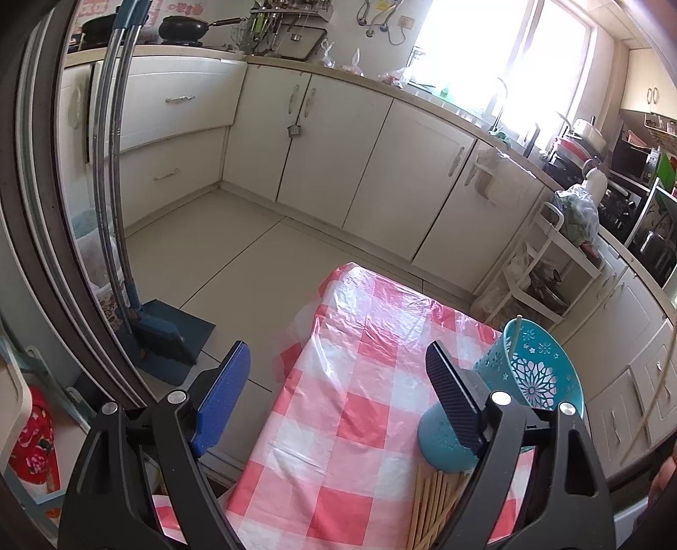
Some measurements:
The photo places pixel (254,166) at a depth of 1.194 m.
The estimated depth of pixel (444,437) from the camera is 0.206 m.
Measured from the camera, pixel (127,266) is 0.356 m away.
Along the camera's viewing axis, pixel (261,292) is 0.908 m out.
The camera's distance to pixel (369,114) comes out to 0.914 m.
